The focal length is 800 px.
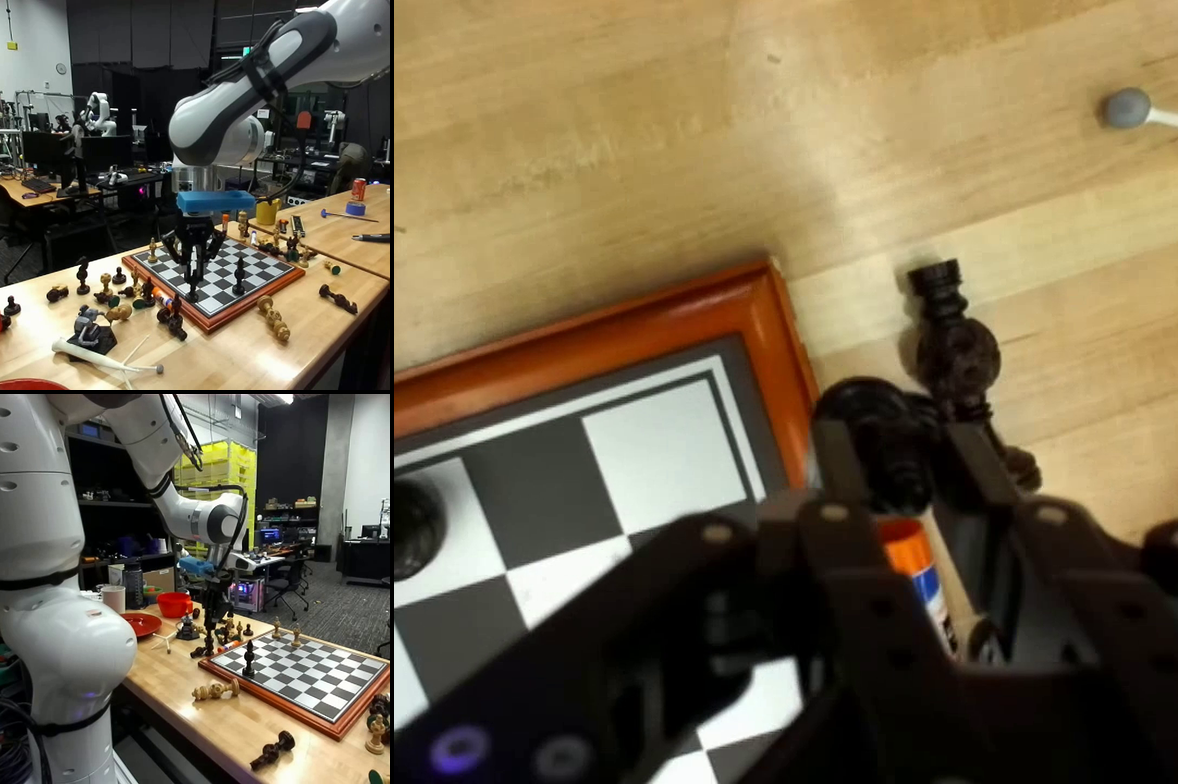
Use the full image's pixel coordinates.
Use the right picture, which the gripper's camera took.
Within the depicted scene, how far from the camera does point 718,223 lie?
0.26 m

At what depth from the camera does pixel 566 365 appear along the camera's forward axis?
24.2 centimetres

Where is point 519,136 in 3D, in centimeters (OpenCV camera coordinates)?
(-8.3, -8.0, 24.5)

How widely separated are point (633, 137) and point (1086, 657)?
0.679 feet

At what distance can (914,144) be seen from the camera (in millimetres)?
256

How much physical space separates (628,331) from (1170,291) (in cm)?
17.8

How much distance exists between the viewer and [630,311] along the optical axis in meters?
0.24

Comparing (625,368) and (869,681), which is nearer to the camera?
(869,681)

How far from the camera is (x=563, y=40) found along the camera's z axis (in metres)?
0.24

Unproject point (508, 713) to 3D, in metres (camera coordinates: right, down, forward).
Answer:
(-0.029, 0.034, 0.083)

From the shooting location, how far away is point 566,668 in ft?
0.29

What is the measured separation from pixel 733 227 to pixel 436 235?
9.4 centimetres

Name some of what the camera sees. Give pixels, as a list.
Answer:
- orange-capped glue stick [912, 554]

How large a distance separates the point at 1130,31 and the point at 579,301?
0.19 meters

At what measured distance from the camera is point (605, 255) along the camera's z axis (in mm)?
254

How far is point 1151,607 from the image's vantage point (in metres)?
0.10

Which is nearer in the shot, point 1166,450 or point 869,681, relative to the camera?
point 869,681
